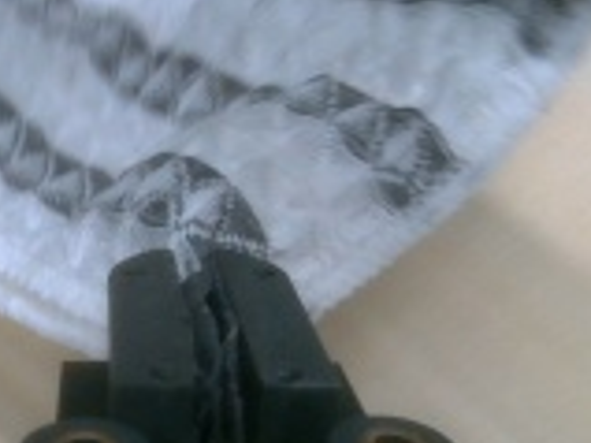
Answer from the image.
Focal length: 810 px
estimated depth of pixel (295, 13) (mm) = 127
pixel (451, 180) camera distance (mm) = 116
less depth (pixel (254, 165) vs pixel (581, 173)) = pixel (254, 165)
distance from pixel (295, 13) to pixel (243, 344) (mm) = 61
